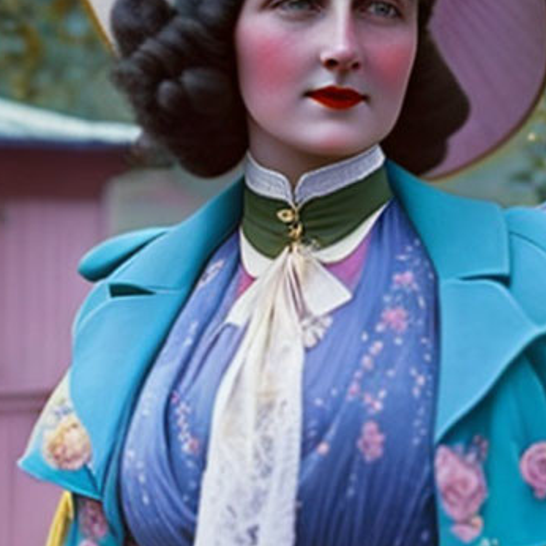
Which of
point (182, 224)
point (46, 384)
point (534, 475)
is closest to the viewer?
point (534, 475)

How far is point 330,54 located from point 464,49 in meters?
0.38

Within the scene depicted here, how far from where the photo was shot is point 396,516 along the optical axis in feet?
6.40

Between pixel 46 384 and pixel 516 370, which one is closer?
pixel 516 370

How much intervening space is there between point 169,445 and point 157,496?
2.2 inches

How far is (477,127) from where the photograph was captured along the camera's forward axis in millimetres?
2410

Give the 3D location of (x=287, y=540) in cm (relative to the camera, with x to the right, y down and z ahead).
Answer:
(2, 27, 192)

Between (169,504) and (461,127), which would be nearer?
(169,504)

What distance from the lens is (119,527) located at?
7.02 feet

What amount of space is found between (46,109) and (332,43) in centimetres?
283

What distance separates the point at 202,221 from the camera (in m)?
2.25

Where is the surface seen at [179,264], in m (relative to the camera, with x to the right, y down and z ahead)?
(-0.11, -0.01, 2.22)

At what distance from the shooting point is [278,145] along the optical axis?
7.02ft

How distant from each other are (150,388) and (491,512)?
41cm

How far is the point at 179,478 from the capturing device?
2019 mm

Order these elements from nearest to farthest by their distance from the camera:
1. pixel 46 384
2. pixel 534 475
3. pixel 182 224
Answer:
pixel 534 475, pixel 182 224, pixel 46 384

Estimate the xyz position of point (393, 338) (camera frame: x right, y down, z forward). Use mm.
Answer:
(127, 69, 1997)

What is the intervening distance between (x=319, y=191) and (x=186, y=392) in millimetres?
267

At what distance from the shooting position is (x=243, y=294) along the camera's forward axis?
213 cm

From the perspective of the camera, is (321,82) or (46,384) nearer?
(321,82)

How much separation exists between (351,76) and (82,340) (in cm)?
46

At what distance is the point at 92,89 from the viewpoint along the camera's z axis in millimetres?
5115

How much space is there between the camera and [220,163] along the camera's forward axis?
2.34m
